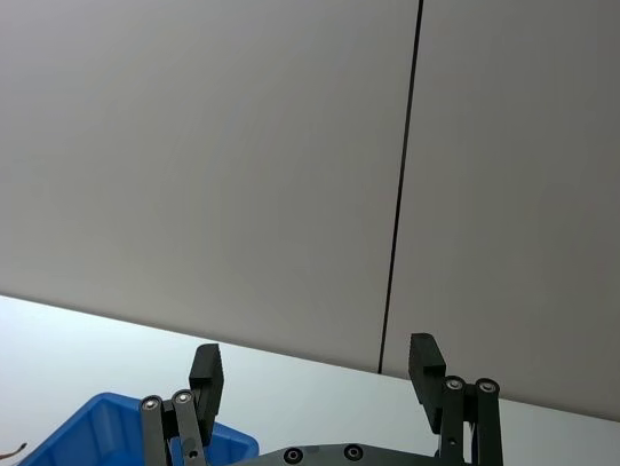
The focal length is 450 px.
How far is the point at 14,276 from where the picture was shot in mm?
734

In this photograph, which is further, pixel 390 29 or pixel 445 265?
pixel 445 265

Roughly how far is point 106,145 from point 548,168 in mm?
527

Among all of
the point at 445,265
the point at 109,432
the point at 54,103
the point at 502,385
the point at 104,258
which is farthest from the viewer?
the point at 104,258

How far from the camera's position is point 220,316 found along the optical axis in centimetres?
64.1

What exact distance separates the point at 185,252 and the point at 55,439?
0.284 metres

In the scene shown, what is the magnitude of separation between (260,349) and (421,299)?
244mm

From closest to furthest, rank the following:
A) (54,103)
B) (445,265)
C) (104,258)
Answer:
(445,265) → (54,103) → (104,258)

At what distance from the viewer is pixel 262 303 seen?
0.612 meters

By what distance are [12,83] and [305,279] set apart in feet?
1.559

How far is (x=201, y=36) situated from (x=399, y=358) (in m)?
0.455

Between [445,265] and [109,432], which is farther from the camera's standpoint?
[445,265]

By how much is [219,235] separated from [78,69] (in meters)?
0.274

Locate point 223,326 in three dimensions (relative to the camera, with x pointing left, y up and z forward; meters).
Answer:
(0.125, -0.136, 0.647)

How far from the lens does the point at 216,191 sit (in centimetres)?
56.9

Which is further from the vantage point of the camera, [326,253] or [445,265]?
[326,253]

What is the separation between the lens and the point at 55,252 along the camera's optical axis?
27.06 inches

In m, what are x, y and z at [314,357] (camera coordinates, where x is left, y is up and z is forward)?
(-0.005, -0.172, 0.618)

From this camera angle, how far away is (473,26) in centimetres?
42.2

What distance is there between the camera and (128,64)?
0.541m

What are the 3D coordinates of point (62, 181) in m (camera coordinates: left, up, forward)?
(0.353, 0.073, 0.633)

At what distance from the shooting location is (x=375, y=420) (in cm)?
51.4

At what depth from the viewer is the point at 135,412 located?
16.61 inches
